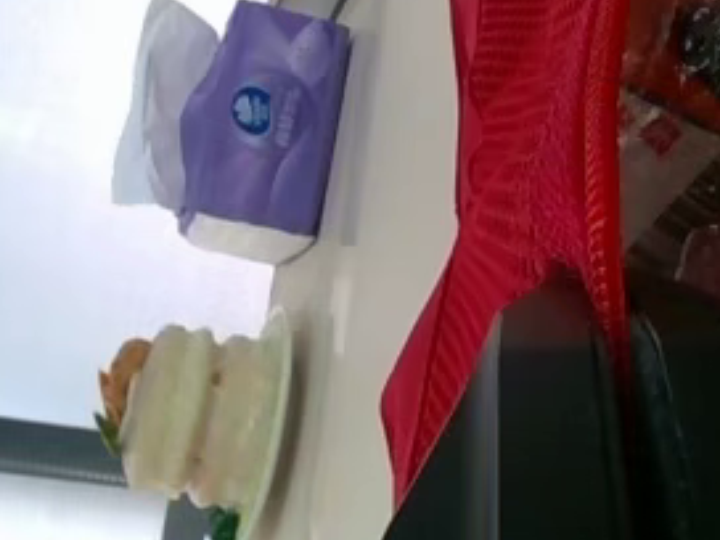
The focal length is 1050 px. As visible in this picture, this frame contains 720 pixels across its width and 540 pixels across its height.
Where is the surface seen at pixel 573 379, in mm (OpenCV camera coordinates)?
(15, 8, 70)

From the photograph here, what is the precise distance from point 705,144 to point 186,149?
44.0 centimetres

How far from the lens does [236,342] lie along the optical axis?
48.7 cm

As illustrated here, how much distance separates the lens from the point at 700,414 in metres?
0.066

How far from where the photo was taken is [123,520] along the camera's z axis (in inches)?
29.42

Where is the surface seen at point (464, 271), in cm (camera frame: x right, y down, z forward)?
(1.9, 0.0, 18.7)

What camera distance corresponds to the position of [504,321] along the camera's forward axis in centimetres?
7.7

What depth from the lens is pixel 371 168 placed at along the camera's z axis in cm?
43.8

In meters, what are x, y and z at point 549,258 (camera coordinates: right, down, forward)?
(0.019, -0.001, 0.102)

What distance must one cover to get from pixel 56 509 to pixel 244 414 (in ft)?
1.072

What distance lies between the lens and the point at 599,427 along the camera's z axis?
67mm

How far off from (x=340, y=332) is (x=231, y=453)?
0.293 ft

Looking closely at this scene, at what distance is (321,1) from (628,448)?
0.577 metres

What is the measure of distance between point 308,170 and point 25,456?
35.4 centimetres

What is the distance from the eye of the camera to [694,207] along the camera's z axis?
12.8cm

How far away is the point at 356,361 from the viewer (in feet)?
1.294

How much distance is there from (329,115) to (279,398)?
0.154m

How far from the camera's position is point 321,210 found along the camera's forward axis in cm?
53.4
